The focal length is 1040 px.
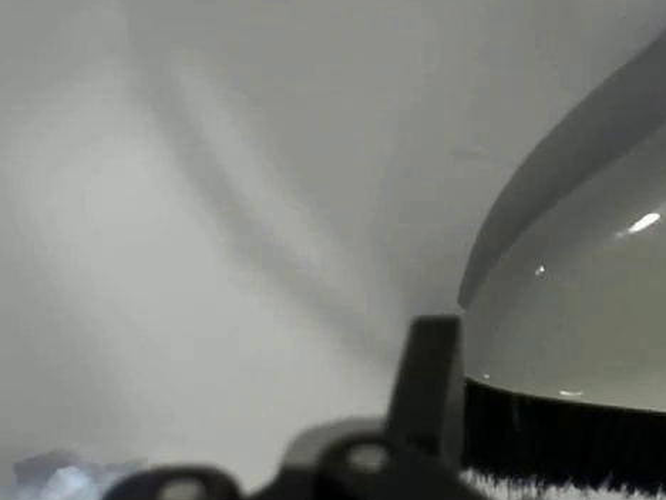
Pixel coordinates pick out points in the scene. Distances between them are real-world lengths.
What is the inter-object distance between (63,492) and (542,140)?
0.826 ft

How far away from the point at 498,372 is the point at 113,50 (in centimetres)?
14.6

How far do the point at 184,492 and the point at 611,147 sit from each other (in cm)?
21.2

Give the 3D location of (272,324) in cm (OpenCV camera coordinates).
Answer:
(-1.9, 2.5, 36.7)

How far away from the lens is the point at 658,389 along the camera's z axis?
316 mm

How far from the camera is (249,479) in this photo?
43.2 centimetres

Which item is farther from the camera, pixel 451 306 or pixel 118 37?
pixel 451 306

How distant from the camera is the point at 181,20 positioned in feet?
0.96

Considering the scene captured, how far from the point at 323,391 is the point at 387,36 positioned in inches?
6.00

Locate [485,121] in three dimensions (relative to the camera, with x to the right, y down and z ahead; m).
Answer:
(0.044, -0.037, 0.296)

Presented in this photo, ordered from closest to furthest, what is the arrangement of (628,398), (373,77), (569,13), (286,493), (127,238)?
1. (286,493)
2. (569,13)
3. (373,77)
4. (628,398)
5. (127,238)

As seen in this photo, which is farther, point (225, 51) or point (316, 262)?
point (316, 262)

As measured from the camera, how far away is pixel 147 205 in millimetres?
340

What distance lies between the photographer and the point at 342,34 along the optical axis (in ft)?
0.94

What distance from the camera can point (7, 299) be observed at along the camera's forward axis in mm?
380

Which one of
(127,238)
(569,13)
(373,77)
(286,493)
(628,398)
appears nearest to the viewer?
(286,493)

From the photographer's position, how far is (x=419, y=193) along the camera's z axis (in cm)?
31.8

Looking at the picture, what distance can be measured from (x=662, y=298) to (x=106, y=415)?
22.2 cm

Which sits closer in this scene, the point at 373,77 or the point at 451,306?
the point at 373,77

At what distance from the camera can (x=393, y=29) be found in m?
0.28

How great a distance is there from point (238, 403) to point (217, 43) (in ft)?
0.51

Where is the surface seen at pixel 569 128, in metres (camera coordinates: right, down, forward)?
(0.067, -0.035, 0.292)

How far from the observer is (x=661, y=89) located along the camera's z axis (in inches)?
10.89
